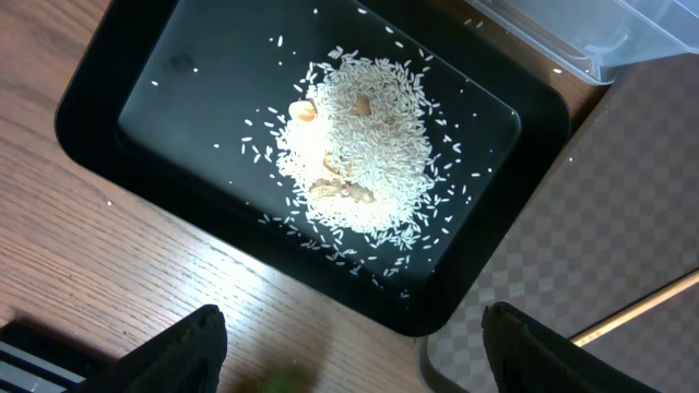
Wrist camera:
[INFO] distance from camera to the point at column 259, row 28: 234 mm
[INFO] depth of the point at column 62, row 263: 252 mm
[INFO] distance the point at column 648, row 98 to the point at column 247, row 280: 332 mm
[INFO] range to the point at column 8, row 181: 239 mm
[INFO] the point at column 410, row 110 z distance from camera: 250 mm
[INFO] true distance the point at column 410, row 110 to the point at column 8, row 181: 280 mm
